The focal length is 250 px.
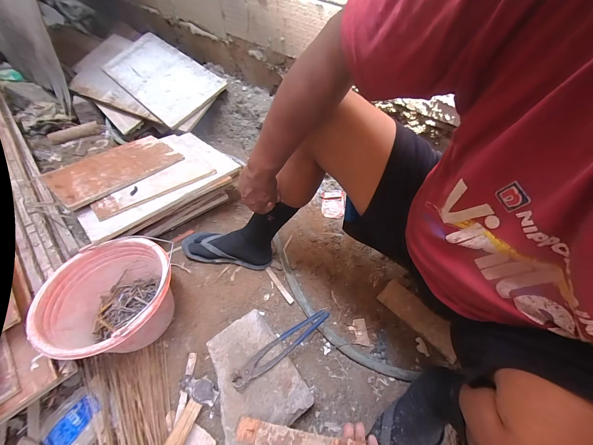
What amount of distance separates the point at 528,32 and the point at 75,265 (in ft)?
2.592

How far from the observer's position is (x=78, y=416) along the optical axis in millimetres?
514

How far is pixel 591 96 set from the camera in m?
0.156

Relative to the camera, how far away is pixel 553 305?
22.8 cm

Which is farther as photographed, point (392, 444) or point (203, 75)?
point (203, 75)

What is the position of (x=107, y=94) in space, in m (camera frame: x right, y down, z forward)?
(-0.931, -0.630, 1.233)

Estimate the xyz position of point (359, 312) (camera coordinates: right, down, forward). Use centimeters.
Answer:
(16.9, 24.1, 67.3)

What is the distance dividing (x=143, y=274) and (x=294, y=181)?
1.477 feet

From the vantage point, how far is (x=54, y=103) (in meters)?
1.530

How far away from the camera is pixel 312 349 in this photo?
0.620m

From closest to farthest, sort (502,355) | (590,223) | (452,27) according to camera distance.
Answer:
(590,223) < (452,27) < (502,355)

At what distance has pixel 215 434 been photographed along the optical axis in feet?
1.630

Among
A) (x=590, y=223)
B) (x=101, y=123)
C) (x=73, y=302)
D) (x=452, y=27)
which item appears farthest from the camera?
(x=101, y=123)

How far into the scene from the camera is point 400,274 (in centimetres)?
72.3

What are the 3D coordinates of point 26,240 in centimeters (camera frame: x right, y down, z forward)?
(-69.2, 4.6, 64.2)

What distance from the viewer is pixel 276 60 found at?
36.54 inches

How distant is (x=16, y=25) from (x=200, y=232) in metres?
1.609

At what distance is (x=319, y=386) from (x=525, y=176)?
21.48 inches

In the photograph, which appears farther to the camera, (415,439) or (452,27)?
(415,439)

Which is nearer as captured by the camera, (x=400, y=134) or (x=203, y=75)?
(x=400, y=134)

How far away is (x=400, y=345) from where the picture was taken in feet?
2.030

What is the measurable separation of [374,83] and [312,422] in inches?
24.00

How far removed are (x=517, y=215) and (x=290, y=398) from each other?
1.452ft
